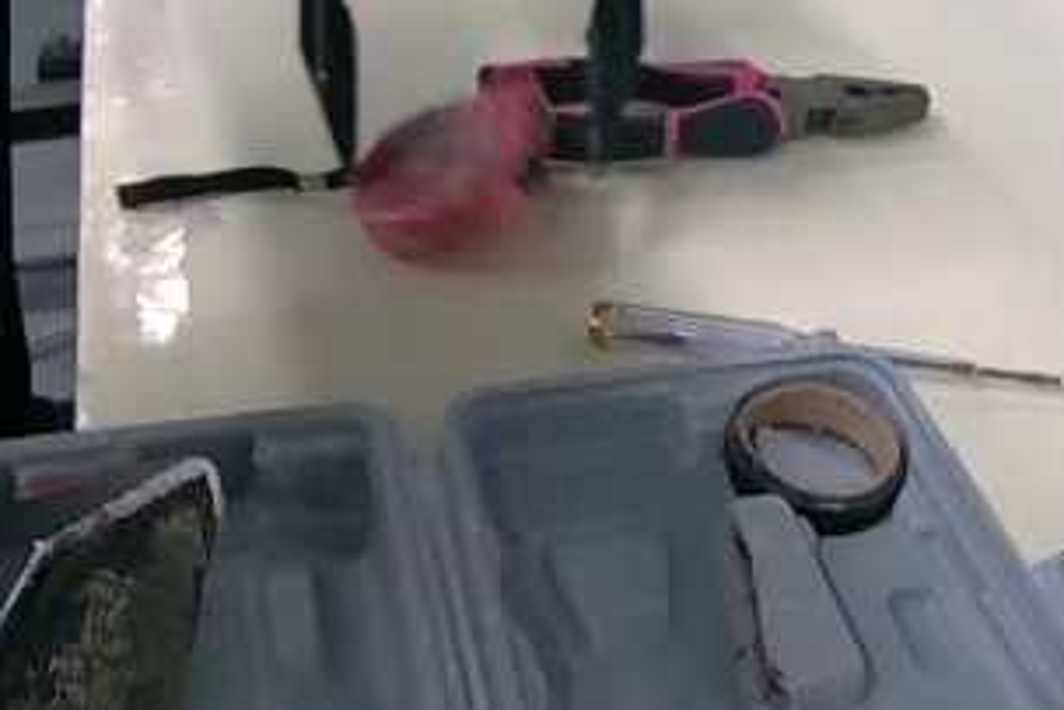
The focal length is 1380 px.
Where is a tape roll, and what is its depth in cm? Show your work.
Pixel: (792, 403)
Edge pixels: (737, 413), (897, 492)
Span in pixels = √((897 - 737)² + (492 - 413)²) = 178 px
Physical span ≈ 4.2 cm
Depth = focal length × physical span / span in pixels = 1380 × 4.2 / 178 = 32.6 cm
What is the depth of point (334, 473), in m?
0.317
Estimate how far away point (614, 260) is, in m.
0.407
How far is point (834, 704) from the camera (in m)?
0.279
